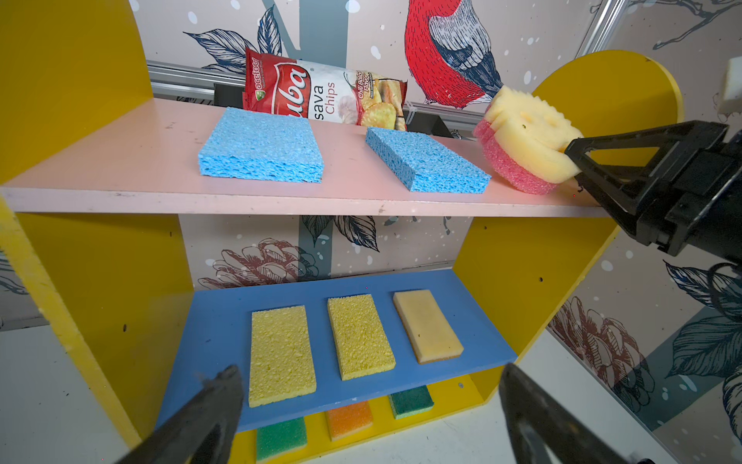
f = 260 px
Query: If the blue sponge at x=259, y=145 and the pale yellow sponge at x=361, y=343 were towed in a line straight toward the camera, would the blue sponge at x=259, y=145 be in front?
Result: yes
Query: In top-left-origin pixel coordinates, would checking whether the y of the green sponge at x=282, y=439 is below the y of the blue sponge at x=259, y=145 numerically return true?
Result: no
Query: Sliding the camera sideways to get the blue sponge at x=259, y=145 out of the shot quickest, which way should it move, left or right?
Result: right
